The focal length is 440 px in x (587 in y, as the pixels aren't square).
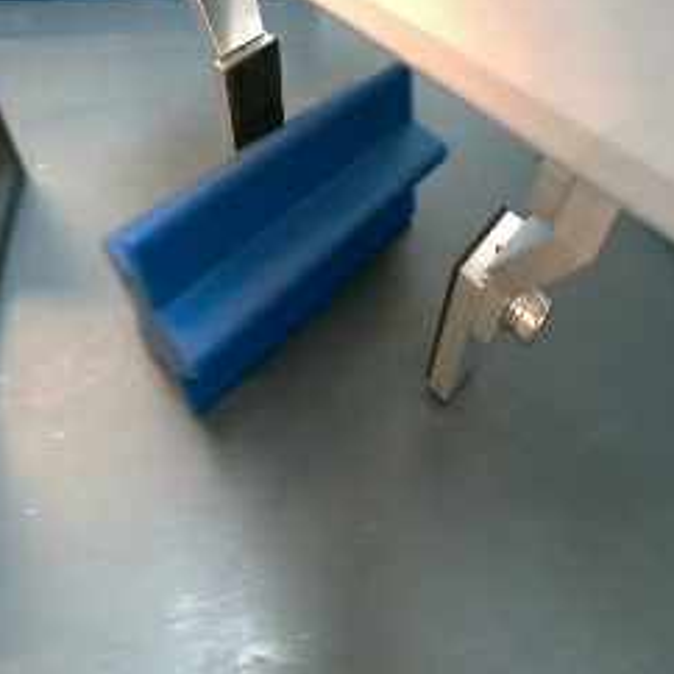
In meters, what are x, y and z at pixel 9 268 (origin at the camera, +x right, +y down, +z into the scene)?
(-0.110, -0.017, 0.141)

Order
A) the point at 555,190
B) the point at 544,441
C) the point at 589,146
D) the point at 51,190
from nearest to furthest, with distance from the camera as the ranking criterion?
1. the point at 589,146
2. the point at 555,190
3. the point at 544,441
4. the point at 51,190

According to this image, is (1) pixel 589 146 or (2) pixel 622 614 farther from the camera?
(2) pixel 622 614

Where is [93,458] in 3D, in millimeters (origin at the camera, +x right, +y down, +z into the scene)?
(-65, 24, 114)

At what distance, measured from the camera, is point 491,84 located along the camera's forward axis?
0.067m

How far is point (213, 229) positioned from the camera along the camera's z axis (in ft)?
0.354

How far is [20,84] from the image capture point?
192mm

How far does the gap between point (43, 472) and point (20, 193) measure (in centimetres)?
9.2

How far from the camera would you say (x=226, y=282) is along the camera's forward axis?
0.359ft

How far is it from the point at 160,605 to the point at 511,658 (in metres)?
0.082

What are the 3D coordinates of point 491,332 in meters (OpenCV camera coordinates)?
(0.041, -0.001, 0.117)

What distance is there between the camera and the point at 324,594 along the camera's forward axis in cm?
10.3

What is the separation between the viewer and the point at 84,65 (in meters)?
0.203

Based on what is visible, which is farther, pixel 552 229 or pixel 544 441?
pixel 544 441

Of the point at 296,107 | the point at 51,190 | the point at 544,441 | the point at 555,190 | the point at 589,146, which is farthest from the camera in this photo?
the point at 296,107

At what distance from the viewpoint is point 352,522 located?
0.112 metres

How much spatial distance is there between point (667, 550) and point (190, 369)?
12.6 centimetres

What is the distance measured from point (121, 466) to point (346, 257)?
0.082m

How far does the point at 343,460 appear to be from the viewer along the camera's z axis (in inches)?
4.71

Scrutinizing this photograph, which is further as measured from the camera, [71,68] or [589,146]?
[71,68]

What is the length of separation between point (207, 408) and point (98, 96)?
13.8 cm

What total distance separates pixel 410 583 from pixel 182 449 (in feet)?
0.213

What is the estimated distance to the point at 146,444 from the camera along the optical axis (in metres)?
0.117
